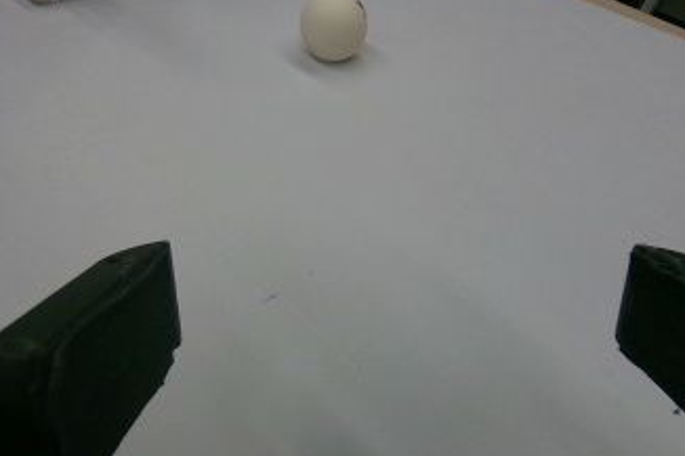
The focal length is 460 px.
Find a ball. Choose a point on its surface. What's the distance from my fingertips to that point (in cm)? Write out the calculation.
Where the fingertips would meet: at (394, 257), depth ≈ 11.2 cm
Ball: at (335, 24), depth ≈ 25.5 cm
Ahead = object depth - fingertip depth = 25.5 - 11.2 = 14.3 cm
Right of the fingertips ≈ -2.2 cm
Down from the fingertips ≈ -12.2 cm
Total distance = √(ahead² + right² + down²) = √(14.3² + (-2.2)² + (-12.2)²) = 18.9 cm
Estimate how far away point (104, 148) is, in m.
0.210
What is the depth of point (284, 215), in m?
0.198
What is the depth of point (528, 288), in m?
0.188
